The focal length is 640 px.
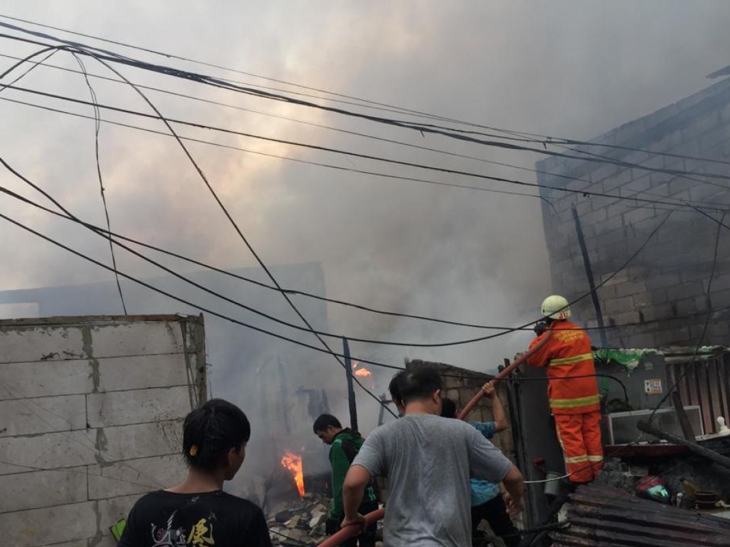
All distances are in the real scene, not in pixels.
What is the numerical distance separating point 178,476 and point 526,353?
3081 millimetres

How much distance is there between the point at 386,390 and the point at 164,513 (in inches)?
486

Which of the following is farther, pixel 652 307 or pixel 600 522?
pixel 652 307

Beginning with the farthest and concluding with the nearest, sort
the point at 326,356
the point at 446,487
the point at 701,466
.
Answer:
the point at 326,356, the point at 701,466, the point at 446,487

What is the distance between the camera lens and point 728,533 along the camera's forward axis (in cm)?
381

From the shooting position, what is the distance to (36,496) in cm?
485

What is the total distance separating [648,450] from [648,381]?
6.24 feet

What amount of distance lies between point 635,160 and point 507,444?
7977 mm

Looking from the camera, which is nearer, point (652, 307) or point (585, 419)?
point (585, 419)

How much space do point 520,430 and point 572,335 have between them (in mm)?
2253

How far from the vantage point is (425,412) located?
2.63 m

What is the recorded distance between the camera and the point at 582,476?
17.9ft

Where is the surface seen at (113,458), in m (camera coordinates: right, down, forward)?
(-2.00, 1.47, 5.07)

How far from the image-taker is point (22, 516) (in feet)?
15.7

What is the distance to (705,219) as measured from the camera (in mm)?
11768

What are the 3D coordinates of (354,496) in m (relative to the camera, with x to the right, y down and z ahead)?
(-0.04, 0.84, 2.44)

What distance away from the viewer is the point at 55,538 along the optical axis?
4.85 meters

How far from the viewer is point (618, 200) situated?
13.4 metres

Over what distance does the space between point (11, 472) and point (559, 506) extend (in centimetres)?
405

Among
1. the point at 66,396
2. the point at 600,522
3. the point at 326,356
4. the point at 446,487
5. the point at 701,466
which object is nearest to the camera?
the point at 446,487

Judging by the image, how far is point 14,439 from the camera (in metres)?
4.85

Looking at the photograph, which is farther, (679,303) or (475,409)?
(679,303)

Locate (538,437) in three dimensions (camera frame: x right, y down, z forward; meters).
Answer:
(2.01, 1.91, 7.51)
